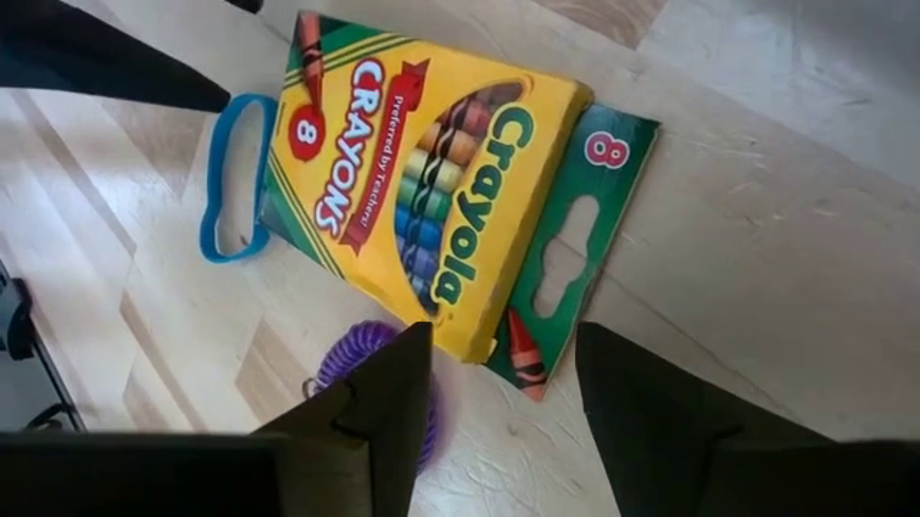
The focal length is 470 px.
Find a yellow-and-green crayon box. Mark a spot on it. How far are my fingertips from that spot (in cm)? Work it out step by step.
Where the fingertips would meet: at (505, 339), depth ≈ 10.9 cm
Yellow-and-green crayon box: at (423, 128), depth ≈ 12.0 cm
Forward = object depth - fingertip depth = 12.0 - 10.9 = 1.1 cm
Right of the fingertips ≈ -2.0 cm
Down from the fingertips ≈ -5.2 cm
Total distance = sqrt(forward^2 + right^2 + down^2) = sqrt(1.1^2 + (-2.0)^2 + (-5.2)^2) = 5.7 cm
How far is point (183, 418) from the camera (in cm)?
22.4
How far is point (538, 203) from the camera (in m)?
0.107
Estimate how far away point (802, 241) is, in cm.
8.7
